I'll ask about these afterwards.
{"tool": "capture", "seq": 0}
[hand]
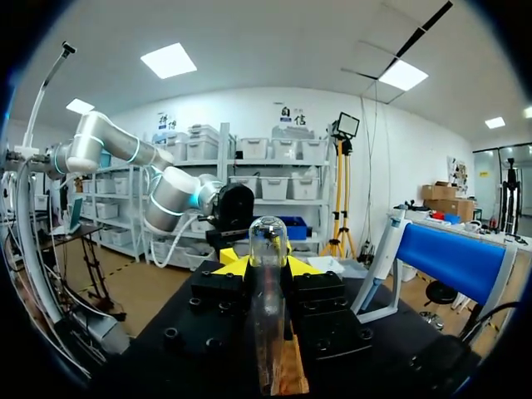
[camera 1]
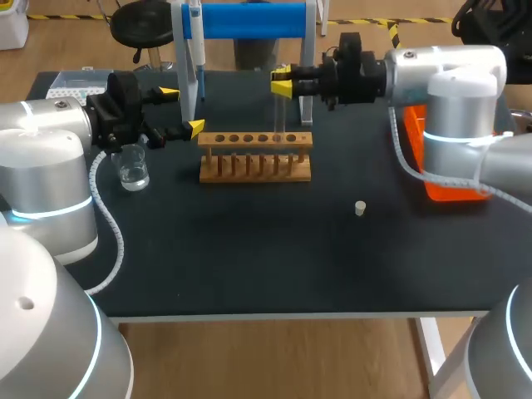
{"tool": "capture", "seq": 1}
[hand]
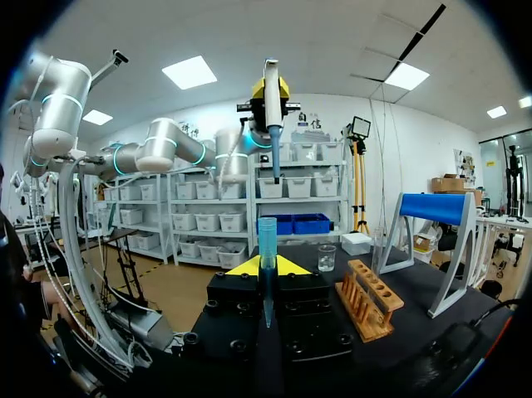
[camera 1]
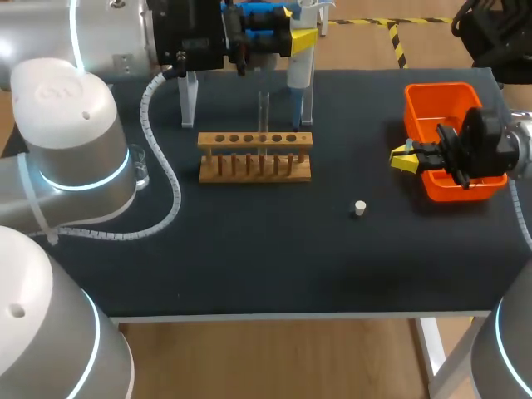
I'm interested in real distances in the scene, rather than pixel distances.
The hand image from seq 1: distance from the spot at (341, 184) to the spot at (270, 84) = 231 centimetres
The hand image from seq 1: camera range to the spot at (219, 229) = 223 centimetres
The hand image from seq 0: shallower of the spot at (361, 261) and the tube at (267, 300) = the tube at (267, 300)
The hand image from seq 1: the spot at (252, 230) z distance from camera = 205 centimetres
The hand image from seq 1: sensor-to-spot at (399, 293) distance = 32 centimetres
